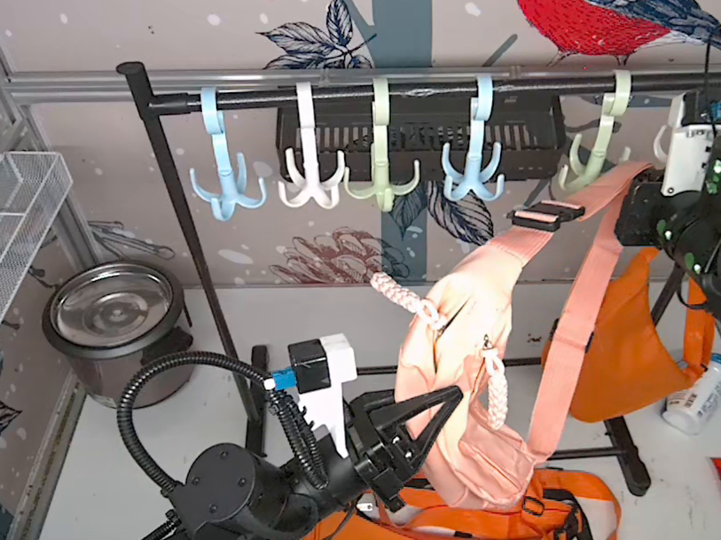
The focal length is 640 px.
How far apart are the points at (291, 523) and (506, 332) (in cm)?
23.2
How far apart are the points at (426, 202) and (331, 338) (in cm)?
70.7
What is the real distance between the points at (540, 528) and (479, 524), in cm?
8.4
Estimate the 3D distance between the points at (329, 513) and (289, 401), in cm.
10.3
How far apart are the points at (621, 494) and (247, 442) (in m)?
0.571
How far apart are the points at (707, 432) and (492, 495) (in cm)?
59.2
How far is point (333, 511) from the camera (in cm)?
52.6
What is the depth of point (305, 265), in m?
1.250
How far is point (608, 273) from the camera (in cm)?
71.8
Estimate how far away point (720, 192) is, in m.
0.501
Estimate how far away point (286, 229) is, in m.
1.185
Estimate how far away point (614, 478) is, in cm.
97.4
